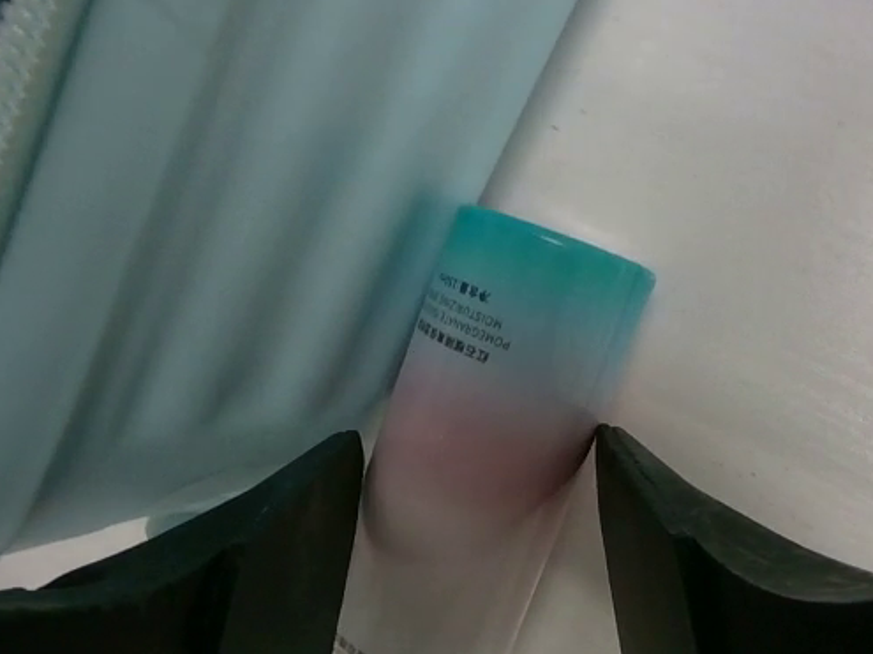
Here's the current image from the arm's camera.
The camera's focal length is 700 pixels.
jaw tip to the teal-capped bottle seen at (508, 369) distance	2.6 centimetres
